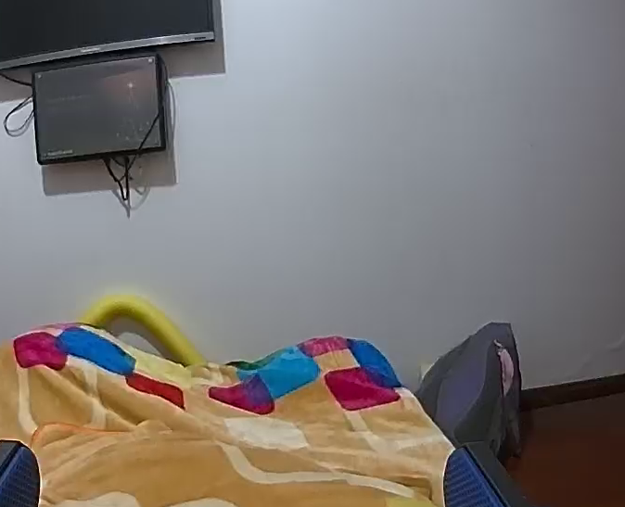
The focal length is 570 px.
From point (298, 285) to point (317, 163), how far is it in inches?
15.09

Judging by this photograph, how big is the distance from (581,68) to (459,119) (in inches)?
21.35

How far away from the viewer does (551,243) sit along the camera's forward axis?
6.205 feet

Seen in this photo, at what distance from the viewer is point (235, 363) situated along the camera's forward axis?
1.146m

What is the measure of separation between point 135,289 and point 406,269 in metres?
0.859

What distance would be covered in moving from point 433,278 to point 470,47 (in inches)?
30.16

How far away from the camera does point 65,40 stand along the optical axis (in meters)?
1.496

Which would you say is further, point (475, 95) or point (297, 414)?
point (475, 95)

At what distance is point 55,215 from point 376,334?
109.4cm

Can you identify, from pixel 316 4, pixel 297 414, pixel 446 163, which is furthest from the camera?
pixel 446 163

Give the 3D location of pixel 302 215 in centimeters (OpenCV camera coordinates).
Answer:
(-2.9, -11.6, 175.5)

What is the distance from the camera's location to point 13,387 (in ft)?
2.709

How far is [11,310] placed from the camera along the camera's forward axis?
5.483ft

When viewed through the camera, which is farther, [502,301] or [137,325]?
[502,301]

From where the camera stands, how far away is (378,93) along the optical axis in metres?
1.724

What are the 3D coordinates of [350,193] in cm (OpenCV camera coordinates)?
(12.0, -18.6, 176.4)

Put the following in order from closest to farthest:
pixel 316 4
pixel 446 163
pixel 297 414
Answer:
pixel 297 414 → pixel 316 4 → pixel 446 163

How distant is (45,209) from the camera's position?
64.62 inches

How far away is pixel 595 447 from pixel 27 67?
7.149 feet

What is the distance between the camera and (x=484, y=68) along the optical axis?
1756 millimetres

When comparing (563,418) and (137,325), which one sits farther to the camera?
(563,418)

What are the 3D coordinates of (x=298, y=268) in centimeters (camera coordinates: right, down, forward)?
(-4.5, 4.6, 178.1)

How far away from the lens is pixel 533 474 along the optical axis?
5.124 ft
